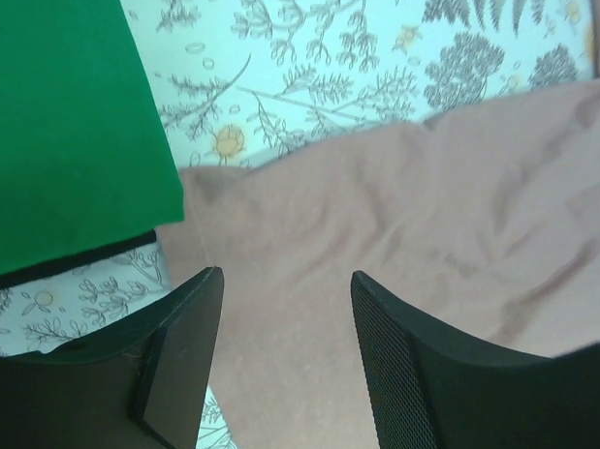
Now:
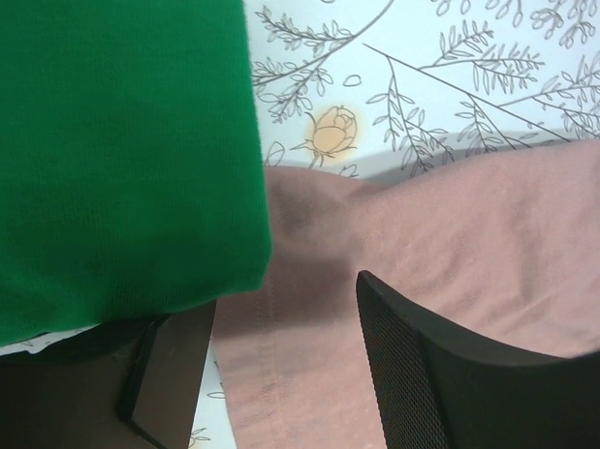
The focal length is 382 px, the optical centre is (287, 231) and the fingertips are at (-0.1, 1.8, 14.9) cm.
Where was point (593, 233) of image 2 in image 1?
[414, 179]
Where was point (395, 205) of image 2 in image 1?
[273, 177]
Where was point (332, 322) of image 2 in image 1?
[253, 265]
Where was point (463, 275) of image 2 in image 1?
[333, 218]
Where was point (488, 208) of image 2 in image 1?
[337, 172]
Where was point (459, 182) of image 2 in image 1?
[311, 158]
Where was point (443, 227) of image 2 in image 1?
[310, 188]
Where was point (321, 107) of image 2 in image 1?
[218, 128]
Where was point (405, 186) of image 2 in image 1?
[277, 164]
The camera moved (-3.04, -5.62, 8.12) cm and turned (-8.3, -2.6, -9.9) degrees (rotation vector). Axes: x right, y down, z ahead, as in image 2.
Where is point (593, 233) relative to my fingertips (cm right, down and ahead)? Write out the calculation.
Match in image 1: (414, 179)
Lens distortion: small
Corrected for the turn = (414, 179) rotated by (8.3, 2.6, 9.9) degrees = (450, 146)
Disparity in x = 450 - 593 = -143 px
Pixels from centre = 450 - 287 = 163 px
Depth = (focal length * move right - pixels from centre * move ahead) / disparity = (382 * (-3.04) - 163 * 8.12) / (-143) = (-1161.28 - 1323.56) / (-143) = -2484.84 / (-143) = 17.4 cm
Right of the camera: about 14.2 cm
Down from the camera: about 0.1 cm
From the fingertips = (right, down, depth) - fingertips = (14.2, 0.1, 17.4) - (-0.1, 1.8, 14.9) = (14.3, -1.7, 2.5) cm
Between the fingers? no
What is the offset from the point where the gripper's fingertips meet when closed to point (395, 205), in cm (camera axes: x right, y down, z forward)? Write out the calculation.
Match in image 1: (273, 177)
Lens distortion: small
Corrected for the turn = (273, 177) rotated by (8.3, 2.6, 9.9) degrees = (305, 119)
Disparity in x = 305 - 395 = -90 px
Pixels from centre = 305 - 287 = 18 px
Depth = (focal length * move right - pixels from centre * move ahead) / disparity = (382 * (-3.04) - 18 * 8.12) / (-90) = (-1161.28 - 146.16) / (-90) = -1307.44 / (-90) = 14.5 cm
Right of the camera = (x - centre x) * depth / focal length = (395 - 287) * 14.5 / 382 = 4.1 cm
Down from the camera = (y - centre y) * depth / focal length = (205 - 231) * 14.5 / 382 = -1.0 cm
From the fingertips = (right, down, depth) - fingertips = (4.1, -1.0, 14.5) - (-0.1, 1.8, 14.9) = (4.2, -2.8, -0.4) cm
Between the fingers? no
